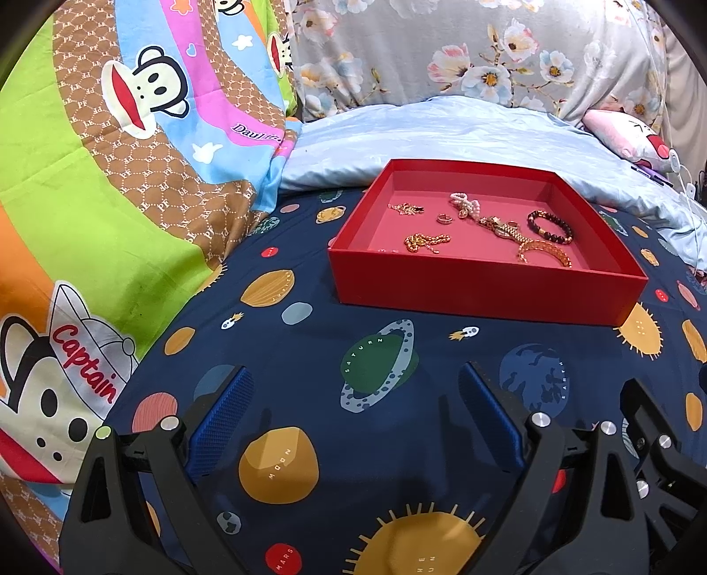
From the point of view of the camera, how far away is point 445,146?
430 millimetres

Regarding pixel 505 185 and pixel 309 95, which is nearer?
pixel 505 185

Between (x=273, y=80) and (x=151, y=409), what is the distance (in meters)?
0.805

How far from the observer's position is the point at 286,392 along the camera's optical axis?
0.509 ft

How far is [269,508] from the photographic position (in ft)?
0.324

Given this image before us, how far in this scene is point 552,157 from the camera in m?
0.387

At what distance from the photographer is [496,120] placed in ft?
2.298

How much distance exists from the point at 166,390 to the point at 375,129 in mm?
677

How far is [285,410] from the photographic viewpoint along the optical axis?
14.5 cm

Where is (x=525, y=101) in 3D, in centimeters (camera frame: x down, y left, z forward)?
(-77.8, -71.8, 76.7)

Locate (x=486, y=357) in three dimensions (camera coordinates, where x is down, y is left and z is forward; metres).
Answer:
(0.044, -0.083, 0.152)

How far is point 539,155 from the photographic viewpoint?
1.273 feet

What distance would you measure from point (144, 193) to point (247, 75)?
1.692ft

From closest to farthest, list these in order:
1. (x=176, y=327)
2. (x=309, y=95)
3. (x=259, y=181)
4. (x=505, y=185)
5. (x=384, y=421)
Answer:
(x=384, y=421) < (x=176, y=327) < (x=505, y=185) < (x=259, y=181) < (x=309, y=95)

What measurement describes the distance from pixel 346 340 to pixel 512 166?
316 millimetres

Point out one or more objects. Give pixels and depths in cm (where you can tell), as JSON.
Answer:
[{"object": "monkey-print quilt", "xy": [111, 199]}, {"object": "small ring", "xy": [443, 218]}, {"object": "dark bead bracelet", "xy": [549, 227]}, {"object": "gold watch", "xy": [504, 228], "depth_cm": 24.9}, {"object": "pale blue pillow", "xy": [442, 133], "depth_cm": 52.6}, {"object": "gold chain bracelet", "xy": [545, 255]}]

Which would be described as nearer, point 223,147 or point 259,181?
point 259,181

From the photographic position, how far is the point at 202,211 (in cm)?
29.8
